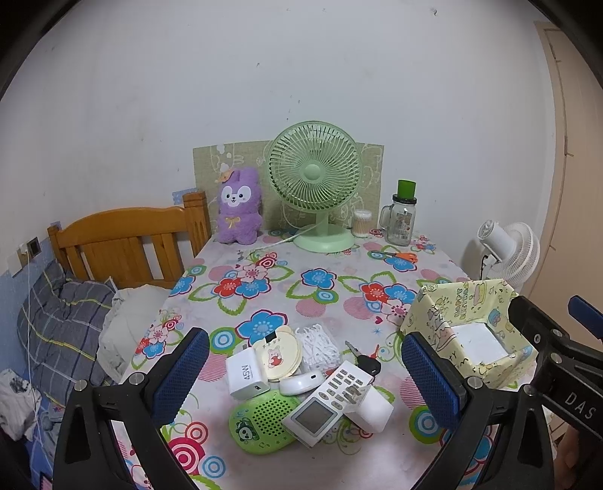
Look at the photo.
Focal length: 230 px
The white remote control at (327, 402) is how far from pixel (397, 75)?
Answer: 84.4 centimeters
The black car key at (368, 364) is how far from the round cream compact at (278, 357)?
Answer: 12.5 centimeters
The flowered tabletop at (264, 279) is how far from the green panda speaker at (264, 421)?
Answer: 31.5 centimeters
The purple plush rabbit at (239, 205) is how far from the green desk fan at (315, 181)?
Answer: 24.4 centimeters
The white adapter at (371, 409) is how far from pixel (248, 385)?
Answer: 14.3 centimeters
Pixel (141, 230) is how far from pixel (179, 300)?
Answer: 46.4 centimeters
